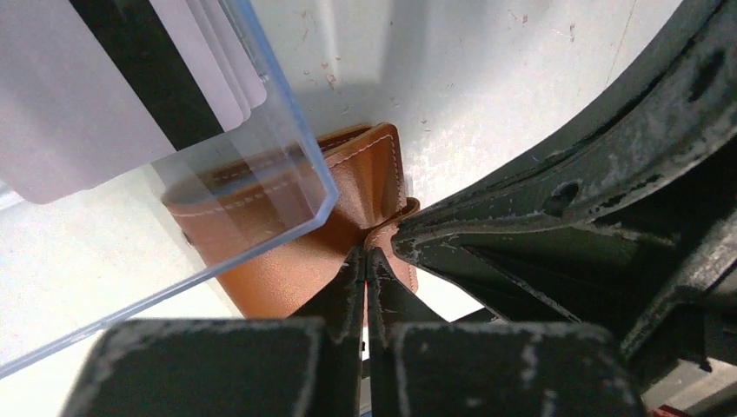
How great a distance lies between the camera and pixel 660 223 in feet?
0.23

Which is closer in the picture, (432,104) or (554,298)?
(554,298)

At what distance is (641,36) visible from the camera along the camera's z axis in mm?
162

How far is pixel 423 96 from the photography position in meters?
0.14

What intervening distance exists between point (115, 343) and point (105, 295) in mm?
128

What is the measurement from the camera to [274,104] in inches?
4.59

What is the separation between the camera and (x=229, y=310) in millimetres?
165

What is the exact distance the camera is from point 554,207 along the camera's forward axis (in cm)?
8.1

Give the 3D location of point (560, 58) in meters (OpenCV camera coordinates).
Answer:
(0.077, -0.061, 0.151)

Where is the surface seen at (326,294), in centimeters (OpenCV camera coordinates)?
(-1.2, 2.2, 9.6)

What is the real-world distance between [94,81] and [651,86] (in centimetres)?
11.2

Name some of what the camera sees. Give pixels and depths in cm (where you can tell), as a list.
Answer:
- clear plastic box (288,165)
- credit cards (78,104): 8.0 cm

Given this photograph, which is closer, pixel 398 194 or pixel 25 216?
pixel 25 216

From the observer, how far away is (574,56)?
0.504 feet

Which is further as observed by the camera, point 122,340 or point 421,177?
point 421,177

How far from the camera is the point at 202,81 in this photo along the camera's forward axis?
87mm

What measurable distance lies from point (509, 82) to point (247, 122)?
0.335 ft
